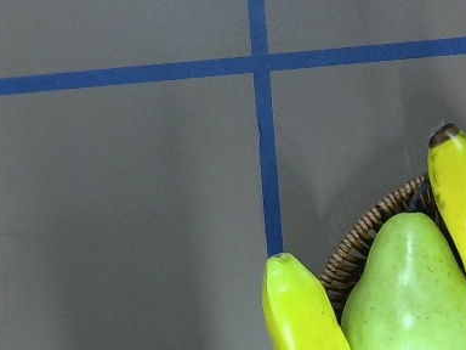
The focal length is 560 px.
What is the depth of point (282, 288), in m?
0.263
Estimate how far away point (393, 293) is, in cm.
27.9
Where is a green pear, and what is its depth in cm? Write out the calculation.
Position in the image: (413, 317)
Endpoints: (346, 337), (464, 274)
Apparent size = √((464 - 346)² + (337 - 274)²) = 134 px
Physical size ≈ 6.8 cm
Depth = focal length × physical size / apparent size = 560 × 6.8 / 134 = 28.4 cm
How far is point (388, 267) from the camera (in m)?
0.285
